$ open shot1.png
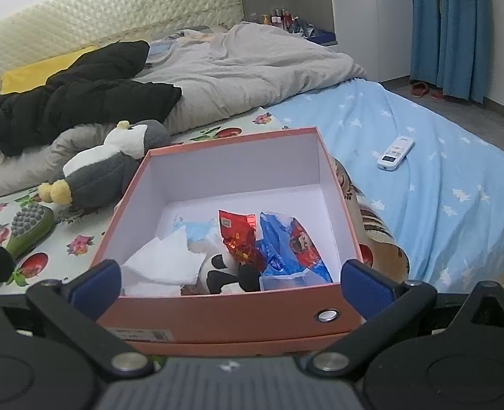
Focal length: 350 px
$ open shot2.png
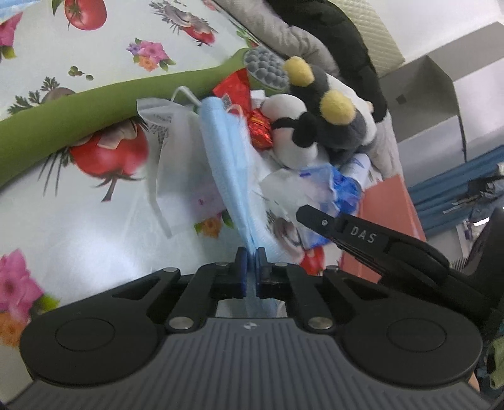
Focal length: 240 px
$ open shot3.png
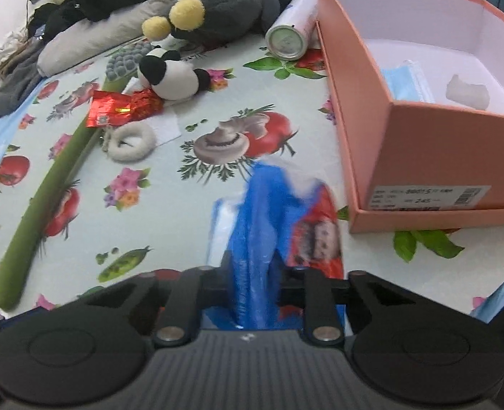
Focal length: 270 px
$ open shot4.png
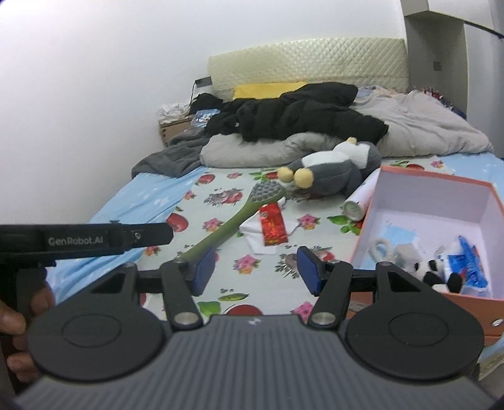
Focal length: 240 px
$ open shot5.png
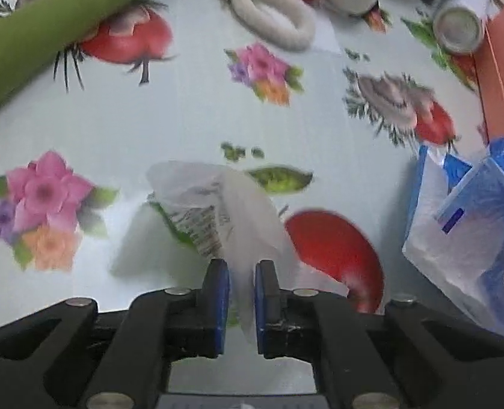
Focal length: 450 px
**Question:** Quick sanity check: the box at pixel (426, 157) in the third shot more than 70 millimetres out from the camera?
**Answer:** yes

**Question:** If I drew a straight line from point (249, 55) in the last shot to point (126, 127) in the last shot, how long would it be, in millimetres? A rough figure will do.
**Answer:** 114

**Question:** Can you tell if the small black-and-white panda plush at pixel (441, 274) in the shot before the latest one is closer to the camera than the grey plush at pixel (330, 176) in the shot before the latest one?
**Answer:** yes

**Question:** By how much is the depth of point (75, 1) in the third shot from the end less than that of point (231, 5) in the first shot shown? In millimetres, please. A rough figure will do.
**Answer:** 1475

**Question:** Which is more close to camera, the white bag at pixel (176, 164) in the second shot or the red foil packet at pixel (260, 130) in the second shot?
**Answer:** white bag

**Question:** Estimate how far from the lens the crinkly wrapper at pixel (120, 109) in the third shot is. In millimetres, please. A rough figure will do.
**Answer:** 301

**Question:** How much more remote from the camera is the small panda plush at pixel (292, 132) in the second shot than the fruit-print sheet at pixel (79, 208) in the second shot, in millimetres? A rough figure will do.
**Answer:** 141

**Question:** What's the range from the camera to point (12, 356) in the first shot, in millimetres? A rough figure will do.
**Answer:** 54

